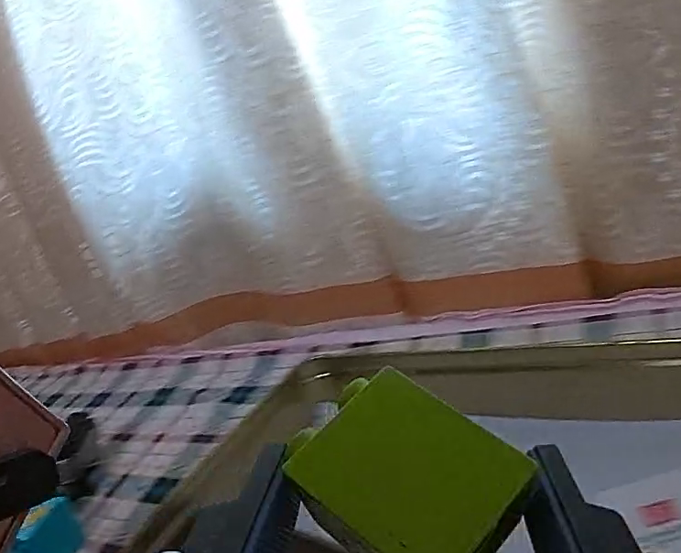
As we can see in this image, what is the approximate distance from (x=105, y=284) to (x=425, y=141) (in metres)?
0.35

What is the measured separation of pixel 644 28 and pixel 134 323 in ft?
1.68

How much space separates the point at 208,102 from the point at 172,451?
0.26 m

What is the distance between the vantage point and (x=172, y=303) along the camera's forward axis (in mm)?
528

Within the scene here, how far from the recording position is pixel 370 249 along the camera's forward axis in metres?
0.43

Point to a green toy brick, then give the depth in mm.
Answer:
[410,505], 93 mm

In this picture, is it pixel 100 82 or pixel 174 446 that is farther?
pixel 100 82

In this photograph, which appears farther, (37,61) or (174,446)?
(37,61)

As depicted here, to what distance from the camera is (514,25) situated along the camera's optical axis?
12.65 inches

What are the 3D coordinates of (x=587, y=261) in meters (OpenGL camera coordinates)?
(0.176, 0.012, -0.377)

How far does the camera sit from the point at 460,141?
0.36 metres

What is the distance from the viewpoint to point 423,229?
40.5cm

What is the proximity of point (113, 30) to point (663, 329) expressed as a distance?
0.50 meters

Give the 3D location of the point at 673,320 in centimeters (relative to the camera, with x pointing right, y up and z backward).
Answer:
(21.1, -2.6, -31.3)

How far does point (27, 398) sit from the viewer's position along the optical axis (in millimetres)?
175

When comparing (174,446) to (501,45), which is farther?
(174,446)

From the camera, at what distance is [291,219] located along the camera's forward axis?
1.423 feet

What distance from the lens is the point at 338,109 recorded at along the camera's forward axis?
38.9 centimetres
